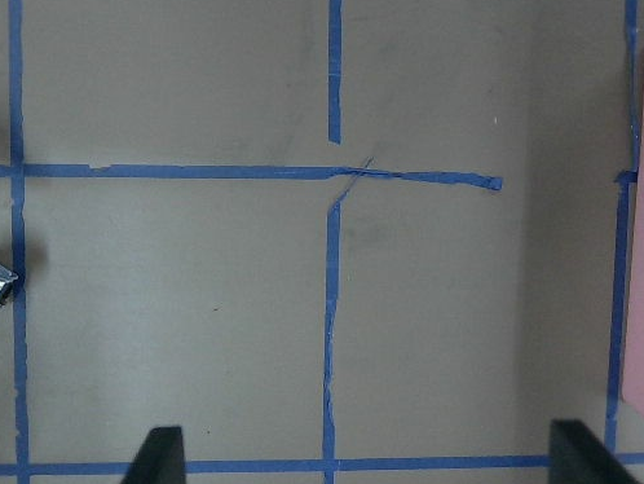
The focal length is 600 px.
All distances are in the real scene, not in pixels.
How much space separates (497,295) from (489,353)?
4.9 centimetres

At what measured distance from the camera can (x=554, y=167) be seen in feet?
1.591

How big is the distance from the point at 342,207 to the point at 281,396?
16.1 cm

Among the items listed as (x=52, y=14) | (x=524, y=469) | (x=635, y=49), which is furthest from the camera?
(x=524, y=469)

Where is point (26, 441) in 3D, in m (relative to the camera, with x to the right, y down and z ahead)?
(-0.235, 0.159, 0.480)

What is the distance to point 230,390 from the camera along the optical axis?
48.7 centimetres

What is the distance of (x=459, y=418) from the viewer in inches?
19.80

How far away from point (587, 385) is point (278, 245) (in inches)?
11.16

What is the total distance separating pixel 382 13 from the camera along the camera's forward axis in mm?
462

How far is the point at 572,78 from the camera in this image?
0.478 m

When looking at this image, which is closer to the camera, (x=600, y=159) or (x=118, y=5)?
(x=118, y=5)

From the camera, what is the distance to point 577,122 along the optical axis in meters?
0.482

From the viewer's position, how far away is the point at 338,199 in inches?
18.73

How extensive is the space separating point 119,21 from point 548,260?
38.8cm

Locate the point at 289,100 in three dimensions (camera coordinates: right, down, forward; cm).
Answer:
(-2.6, -11.0, 46.5)

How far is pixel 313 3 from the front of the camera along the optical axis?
0.457m

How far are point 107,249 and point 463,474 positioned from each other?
0.344 meters

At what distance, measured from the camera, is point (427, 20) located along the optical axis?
0.465 meters

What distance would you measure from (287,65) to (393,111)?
9.1 centimetres

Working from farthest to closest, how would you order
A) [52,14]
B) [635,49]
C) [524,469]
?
[524,469], [635,49], [52,14]

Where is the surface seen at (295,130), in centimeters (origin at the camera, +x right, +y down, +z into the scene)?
(-2.1, -8.8, 46.7)

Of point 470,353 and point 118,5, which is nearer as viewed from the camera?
point 118,5

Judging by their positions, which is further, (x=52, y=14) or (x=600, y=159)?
(x=600, y=159)
